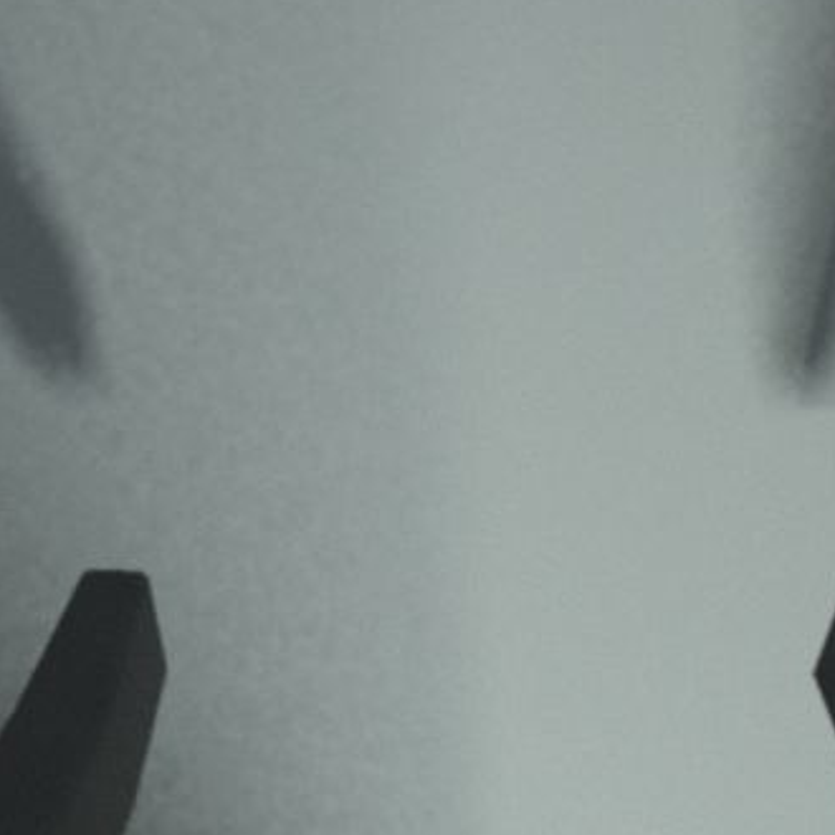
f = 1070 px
Question: If the hand keeps moving straight where it points, how far until the fingertips are level with the spot at <246, 451>? No need to be exact.
Answer: Something like 2 cm.

Question: From the wrist camera view, how far is the spot at <345, 403> from the fingertips? No need to be exact.
Answer: 3 cm in a straight line.

Question: Do I correct left or right to get aligned with the spot at <246, 451>?
Answer: Pretty sure it's left.

